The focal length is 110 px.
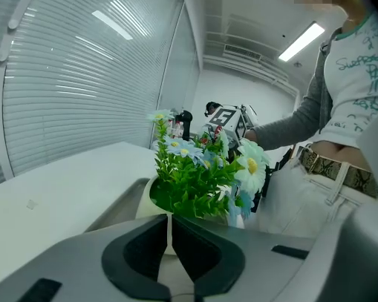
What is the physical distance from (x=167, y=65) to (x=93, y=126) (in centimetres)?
98.8

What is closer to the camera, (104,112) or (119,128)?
(104,112)

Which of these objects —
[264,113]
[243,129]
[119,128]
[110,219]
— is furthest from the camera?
[264,113]

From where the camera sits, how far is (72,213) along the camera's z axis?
4.76 inches

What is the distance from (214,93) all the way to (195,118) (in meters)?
0.89

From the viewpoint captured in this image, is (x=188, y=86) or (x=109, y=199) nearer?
(x=109, y=199)

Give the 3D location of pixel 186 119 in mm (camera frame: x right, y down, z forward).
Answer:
(-44, -554, 1922)

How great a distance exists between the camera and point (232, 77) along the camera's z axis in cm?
289.5

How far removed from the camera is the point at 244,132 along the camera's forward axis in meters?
0.27

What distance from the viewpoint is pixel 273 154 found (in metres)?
2.78

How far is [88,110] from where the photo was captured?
0.39 metres

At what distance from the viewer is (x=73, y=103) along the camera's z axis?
11.97 inches

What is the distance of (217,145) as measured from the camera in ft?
0.45

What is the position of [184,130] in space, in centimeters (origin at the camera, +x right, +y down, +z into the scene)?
(-7.5, -36.9, 198.1)

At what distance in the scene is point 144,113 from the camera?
895 mm

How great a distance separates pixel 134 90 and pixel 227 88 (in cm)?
300.4

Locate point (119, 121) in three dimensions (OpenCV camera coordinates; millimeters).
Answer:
(-441, -197, 635)

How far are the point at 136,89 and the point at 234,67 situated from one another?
3.08m

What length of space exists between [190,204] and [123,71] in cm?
76.5

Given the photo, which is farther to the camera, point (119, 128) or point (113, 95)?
point (119, 128)

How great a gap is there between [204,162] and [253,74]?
376.0cm

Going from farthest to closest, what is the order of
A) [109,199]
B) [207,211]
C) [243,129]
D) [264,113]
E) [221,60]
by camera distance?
[264,113] → [221,60] → [243,129] → [109,199] → [207,211]

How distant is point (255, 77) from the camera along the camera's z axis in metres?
2.84
